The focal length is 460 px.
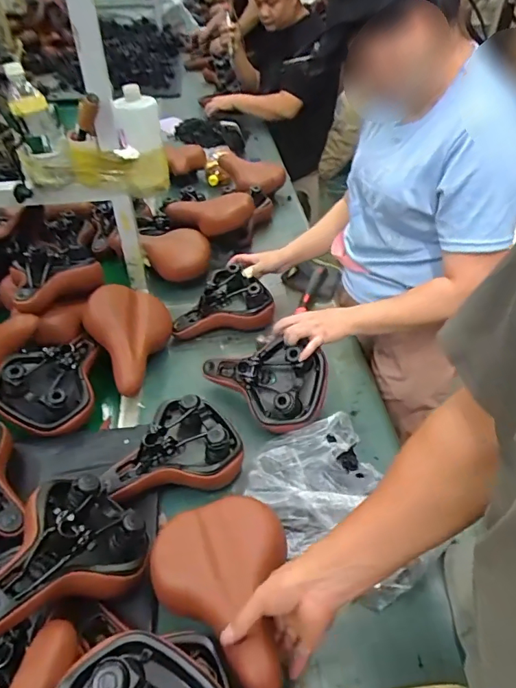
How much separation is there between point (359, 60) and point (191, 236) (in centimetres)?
65.1

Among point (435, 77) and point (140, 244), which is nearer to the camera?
point (435, 77)

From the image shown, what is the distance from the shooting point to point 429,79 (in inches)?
30.04

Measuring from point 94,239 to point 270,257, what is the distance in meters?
0.592

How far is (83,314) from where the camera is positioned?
3.329ft

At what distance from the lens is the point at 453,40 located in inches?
28.97

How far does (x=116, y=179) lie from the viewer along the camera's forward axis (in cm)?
103.4

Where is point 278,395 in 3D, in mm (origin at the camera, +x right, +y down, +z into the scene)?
(38, 92, 828)

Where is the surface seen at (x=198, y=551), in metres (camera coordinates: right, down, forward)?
(-0.082, 0.286, 0.632)

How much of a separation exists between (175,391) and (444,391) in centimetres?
56.8

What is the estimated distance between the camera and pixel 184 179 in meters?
1.597

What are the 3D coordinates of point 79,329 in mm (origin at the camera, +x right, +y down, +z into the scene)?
(-389, -32, 1002)

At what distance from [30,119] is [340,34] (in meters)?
0.653

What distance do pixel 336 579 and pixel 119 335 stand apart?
68.4 cm

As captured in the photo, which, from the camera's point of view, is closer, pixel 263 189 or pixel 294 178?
pixel 263 189

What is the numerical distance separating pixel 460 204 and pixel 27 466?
2.871ft

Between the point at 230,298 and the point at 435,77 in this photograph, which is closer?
the point at 435,77

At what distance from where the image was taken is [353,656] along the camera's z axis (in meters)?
0.624

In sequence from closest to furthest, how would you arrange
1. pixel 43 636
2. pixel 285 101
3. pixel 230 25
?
pixel 43 636
pixel 285 101
pixel 230 25

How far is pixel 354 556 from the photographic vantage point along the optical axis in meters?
0.478

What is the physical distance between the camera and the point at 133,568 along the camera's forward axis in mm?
613

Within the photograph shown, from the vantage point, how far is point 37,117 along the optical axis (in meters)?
0.953

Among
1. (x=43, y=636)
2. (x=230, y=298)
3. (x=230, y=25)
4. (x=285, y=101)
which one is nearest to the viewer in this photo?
(x=43, y=636)
